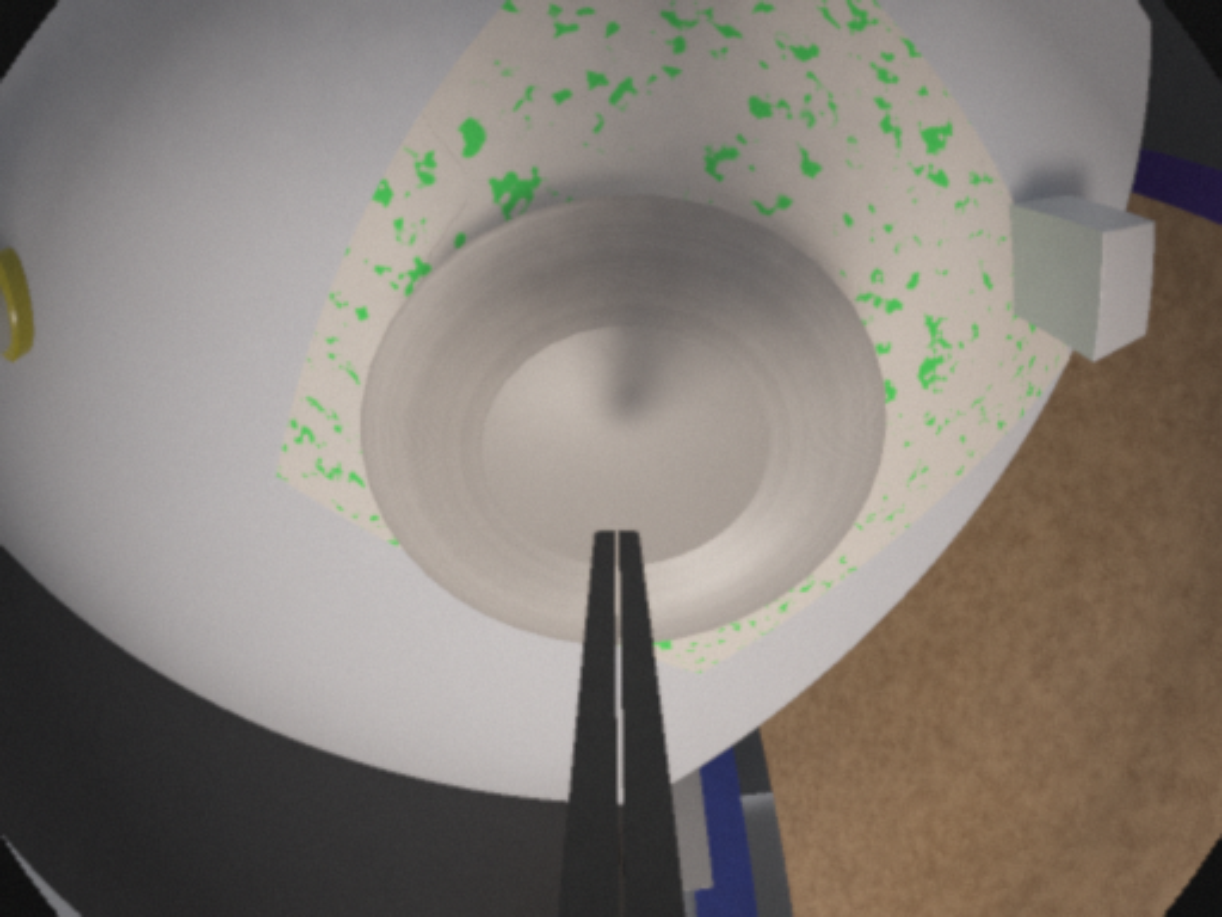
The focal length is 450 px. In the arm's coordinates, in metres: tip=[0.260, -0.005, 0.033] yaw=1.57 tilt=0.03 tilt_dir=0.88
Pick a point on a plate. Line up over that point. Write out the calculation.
Plate: at (624, 414)
Where the gripper would land: (612, 446)
Gap right in the picture ≈ 0.005 m
Gap up in the picture ≈ 0.014 m
Picture right, in the arm's axes = (cos(yaw), sin(yaw)) = (cos(1.57), sin(1.57)) = (0.001, 1.000)
Picture up, in the arm's axes = (-sin(yaw), cos(yaw)) = (-1.000, 0.001)
Move = gap right × picture right + gap up × picture up = 0.005 × (0.001, 1.000) + 0.014 × (-1.000, 0.001) = (-0.014, 0.005) m
Target = tip + move = (0.260, -0.005) + (-0.014, 0.005) = (0.246, 0.000) m
Distance to move = √((-0.014)² + 0.005²) = 0.015 m
Already lined up (within 0.02 m)? 0.015 < 0.02, so yes
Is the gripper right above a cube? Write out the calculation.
Cube: at (1060, 275)
Where the gripper would land: (612, 446)
Gap right in the picture ≈ 0.182 m
Gap up in the picture ≈ 0.096 m
Picture right, in the arm's axes = (cos(yaw), sin(yaw)) = (cos(1.57), sin(1.57)) = (0.001, 1.000)
Picture up, in the arm's axes = (-sin(yaw), cos(yaw)) = (-1.000, 0.001)
Move = gap right × picture right + gap up × picture up = 0.182 × (0.001, 1.000) + 0.096 × (-1.000, 0.001) = (-0.096, 0.182) m
Target = tip + move = (0.260, -0.005) + (-0.096, 0.182) = (0.164, 0.177) m
Distance to move = √((-0.096)² + 0.182²) = 0.206 m
Lined up (within 0.02 m)? 0.206 ≥ 0.02, so no
